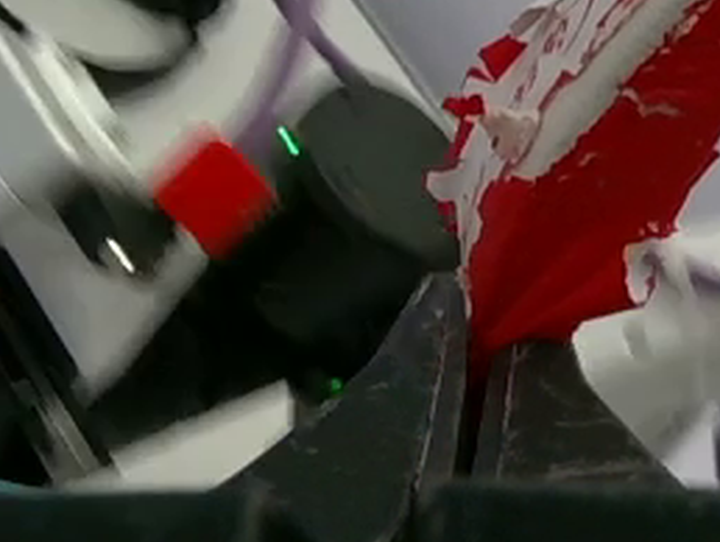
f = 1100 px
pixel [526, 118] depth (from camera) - 10.8 centimetres
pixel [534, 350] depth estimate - 11.4 centimetres
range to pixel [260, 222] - 29.5 centimetres
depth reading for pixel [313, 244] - 29.1 centimetres
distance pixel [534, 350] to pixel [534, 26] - 3.4 centimetres
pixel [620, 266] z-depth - 11.4 centimetres
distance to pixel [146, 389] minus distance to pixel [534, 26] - 19.5 centimetres
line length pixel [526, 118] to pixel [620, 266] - 2.0 centimetres
